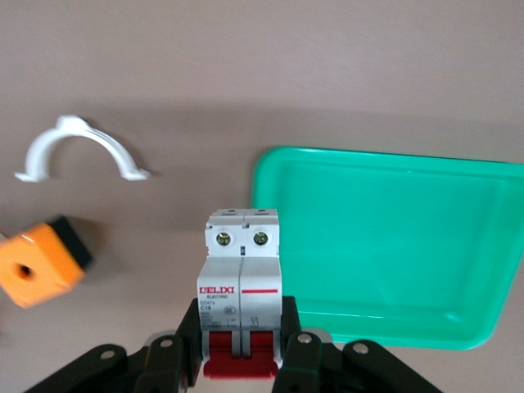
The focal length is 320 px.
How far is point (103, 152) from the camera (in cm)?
38.2
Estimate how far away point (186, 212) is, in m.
0.406
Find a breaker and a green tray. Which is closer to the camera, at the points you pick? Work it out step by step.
Breaker: at (241, 277), depth ≈ 14.0 cm
Green tray: at (401, 246), depth ≈ 41.3 cm
Compare the depths: 14.0 < 41.3
Closer: breaker
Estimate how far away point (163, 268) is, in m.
0.435
